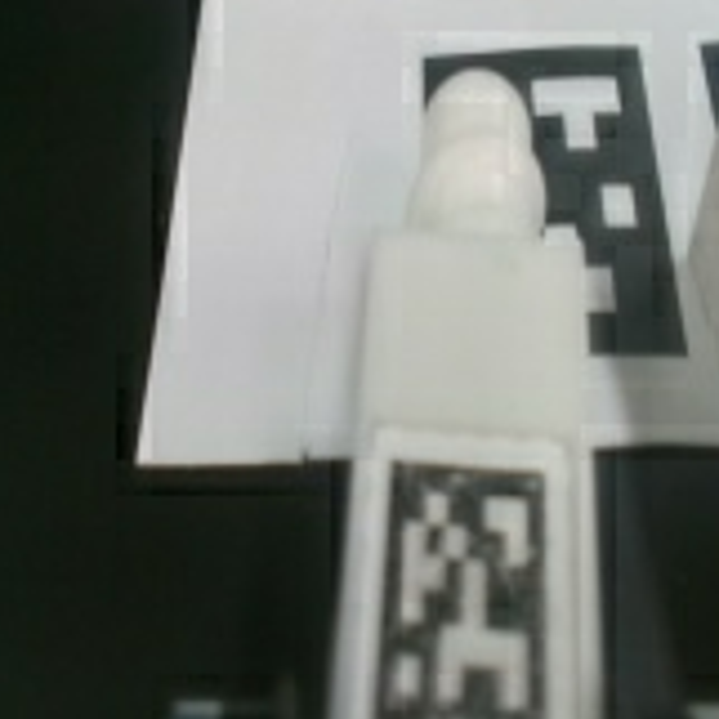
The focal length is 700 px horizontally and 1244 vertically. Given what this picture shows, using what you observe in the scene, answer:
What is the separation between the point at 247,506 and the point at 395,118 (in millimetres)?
59

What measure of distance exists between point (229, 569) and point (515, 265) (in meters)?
0.059

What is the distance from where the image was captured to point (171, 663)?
116 millimetres

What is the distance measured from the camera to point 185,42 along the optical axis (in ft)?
0.553

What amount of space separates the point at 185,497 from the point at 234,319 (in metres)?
0.023

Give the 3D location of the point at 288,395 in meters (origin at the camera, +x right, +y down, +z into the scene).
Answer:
(-0.013, 0.004, 0.131)

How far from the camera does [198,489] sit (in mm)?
127

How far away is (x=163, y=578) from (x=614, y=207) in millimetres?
94

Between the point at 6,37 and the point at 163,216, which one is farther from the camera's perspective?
the point at 6,37

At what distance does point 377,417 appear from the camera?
0.255 ft

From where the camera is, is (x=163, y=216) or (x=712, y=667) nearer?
(x=712, y=667)

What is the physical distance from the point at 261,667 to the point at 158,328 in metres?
0.047

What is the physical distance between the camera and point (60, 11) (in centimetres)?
17.6

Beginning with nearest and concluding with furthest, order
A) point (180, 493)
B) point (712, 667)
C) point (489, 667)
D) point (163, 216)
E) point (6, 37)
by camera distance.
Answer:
point (489, 667)
point (712, 667)
point (180, 493)
point (163, 216)
point (6, 37)

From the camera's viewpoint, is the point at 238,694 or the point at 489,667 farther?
the point at 238,694

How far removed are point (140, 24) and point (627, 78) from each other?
0.112m

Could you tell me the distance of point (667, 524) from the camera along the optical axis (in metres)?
0.114

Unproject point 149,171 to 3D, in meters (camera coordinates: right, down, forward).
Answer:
(-0.045, -0.023, 0.155)

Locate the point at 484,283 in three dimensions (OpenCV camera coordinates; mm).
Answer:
(15, -5, 84)

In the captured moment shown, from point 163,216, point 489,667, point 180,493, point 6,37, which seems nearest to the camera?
point 489,667

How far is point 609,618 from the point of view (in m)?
0.110

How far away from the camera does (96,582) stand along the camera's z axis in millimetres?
123

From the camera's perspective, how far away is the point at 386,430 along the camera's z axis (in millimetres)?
77
